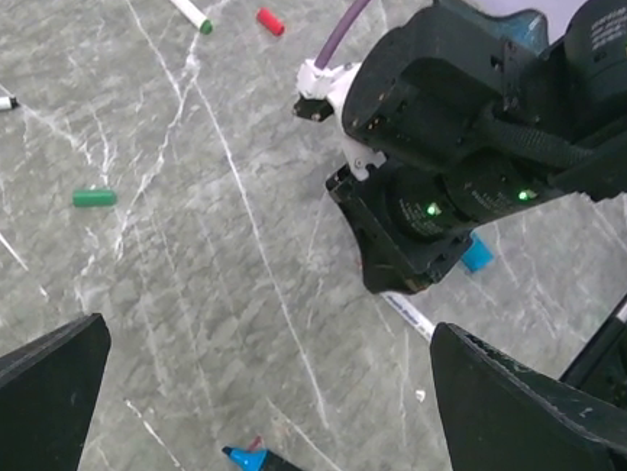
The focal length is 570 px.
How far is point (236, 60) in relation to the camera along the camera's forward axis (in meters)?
0.56

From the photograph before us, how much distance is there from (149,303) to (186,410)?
0.08 meters

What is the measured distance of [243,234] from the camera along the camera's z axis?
465mm

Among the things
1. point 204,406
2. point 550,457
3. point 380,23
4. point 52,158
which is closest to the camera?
point 550,457

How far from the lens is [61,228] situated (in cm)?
42.4

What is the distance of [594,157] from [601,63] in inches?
1.55

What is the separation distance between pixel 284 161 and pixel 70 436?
0.41 metres

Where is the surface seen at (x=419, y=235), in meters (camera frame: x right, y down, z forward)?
(0.067, 0.000, 0.364)

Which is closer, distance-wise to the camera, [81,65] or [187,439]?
[187,439]

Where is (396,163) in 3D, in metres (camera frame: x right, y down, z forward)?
(0.054, -0.048, 0.381)

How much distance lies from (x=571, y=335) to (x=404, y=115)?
1.096 ft

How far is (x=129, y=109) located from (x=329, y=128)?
183 millimetres

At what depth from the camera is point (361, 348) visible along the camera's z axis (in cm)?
44.4

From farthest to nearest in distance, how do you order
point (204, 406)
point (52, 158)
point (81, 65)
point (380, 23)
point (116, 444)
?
point (380, 23), point (81, 65), point (52, 158), point (204, 406), point (116, 444)

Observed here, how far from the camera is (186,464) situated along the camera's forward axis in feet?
1.21

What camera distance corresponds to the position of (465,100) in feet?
0.87

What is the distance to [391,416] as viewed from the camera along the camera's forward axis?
1.392ft

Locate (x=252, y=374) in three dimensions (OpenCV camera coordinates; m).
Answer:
(-0.045, 0.102, 0.410)

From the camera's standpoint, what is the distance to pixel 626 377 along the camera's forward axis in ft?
1.60

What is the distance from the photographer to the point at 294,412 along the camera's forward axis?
0.41 metres

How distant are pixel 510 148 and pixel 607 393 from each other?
0.31 metres

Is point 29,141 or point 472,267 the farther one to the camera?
point 472,267

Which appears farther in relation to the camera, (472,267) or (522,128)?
(472,267)
